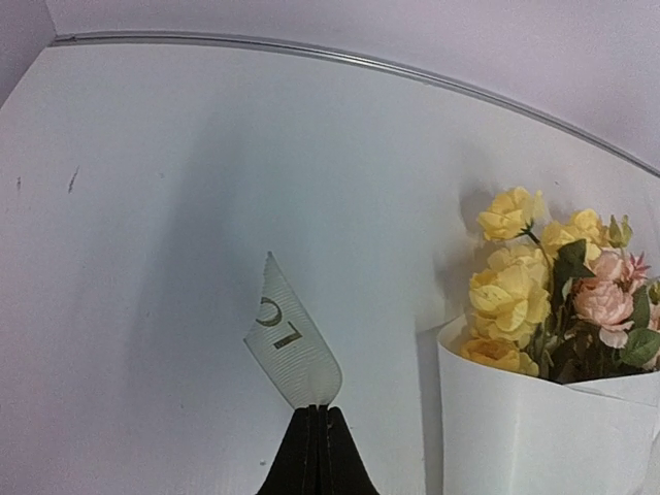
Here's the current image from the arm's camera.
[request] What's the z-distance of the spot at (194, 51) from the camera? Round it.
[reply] 0.32 m
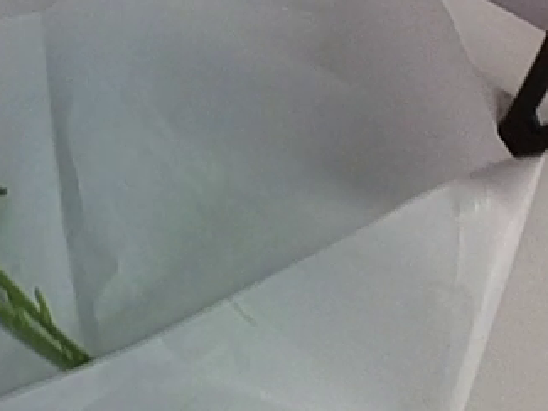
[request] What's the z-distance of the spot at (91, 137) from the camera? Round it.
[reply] 0.32 m
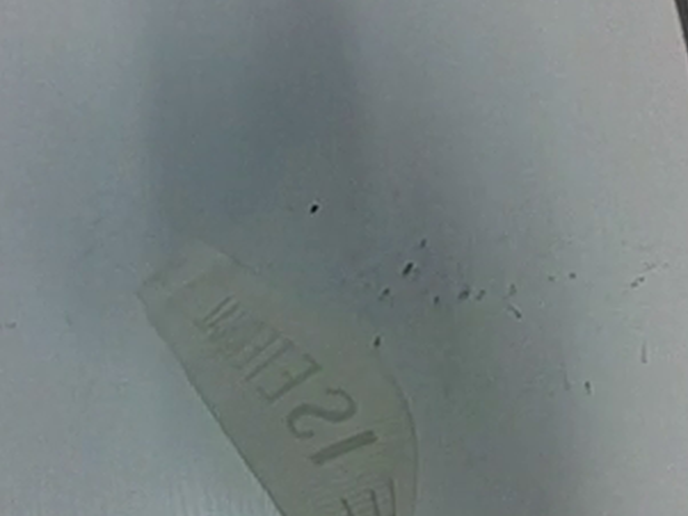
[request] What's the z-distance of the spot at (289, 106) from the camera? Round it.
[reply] 0.34 m
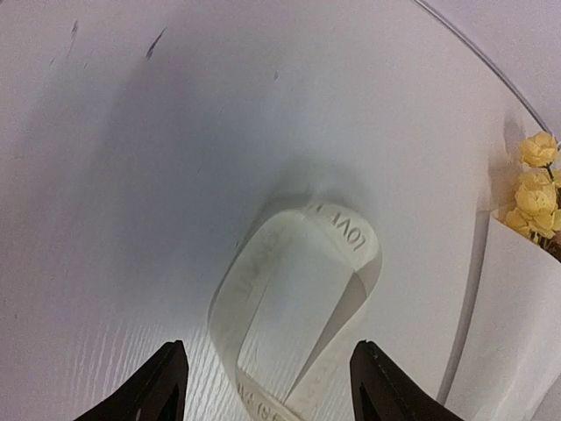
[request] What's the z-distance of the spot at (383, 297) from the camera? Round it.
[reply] 0.19 m
